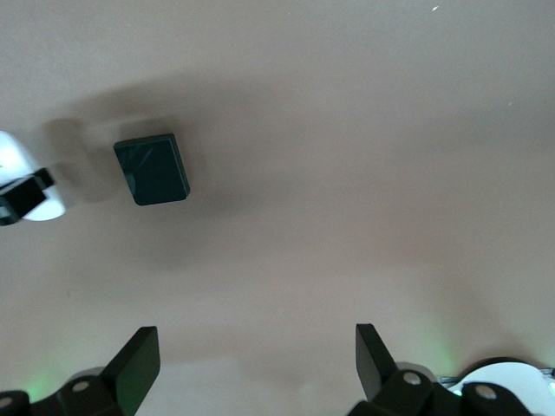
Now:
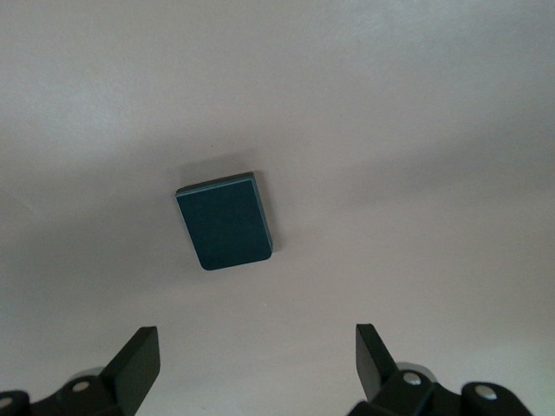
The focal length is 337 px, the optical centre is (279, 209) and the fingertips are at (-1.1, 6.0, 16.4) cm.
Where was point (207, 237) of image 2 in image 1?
[138, 181]
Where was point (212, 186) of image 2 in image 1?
[141, 142]
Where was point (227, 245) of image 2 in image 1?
[154, 187]
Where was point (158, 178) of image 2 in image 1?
[99, 132]
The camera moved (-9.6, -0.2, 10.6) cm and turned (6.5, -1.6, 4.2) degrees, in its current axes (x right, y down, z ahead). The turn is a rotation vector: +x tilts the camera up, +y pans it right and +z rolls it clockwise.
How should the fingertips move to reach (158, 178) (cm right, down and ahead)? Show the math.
Match in image 1: (99, 132)
Lens distortion: small
Corrected for the turn = (99, 132) rotated by (-6.5, 1.6, -4.2) degrees = (110, 185)
Parallax in x = 110 - 158 = -48 px
Pixels from centre = 110 - 279 = -169 px
Depth = (focal length × move right - pixels from centre × move ahead) / parallax = (337 × (-9.6) - (-169) × 10.6) / (-48) = (-3235.2 - (-1791.4)) / (-48) = -1443.8 / (-48) = 30.1 cm
Right of the camera = (x - centre x) × depth / focal length = (158 - 279) × 30.1 / 337 = -10.8 cm
Down from the camera = (y - centre y) × depth / focal length = (178 - 209) × 30.1 / 337 = -2.8 cm
From the fingertips = (right, down, depth) - fingertips = (-10.8, -2.8, 30.1) - (-1.1, 6.0, 16.4) = (-9.7, -8.8, 13.7) cm
Is that point where the fingertips would close? no
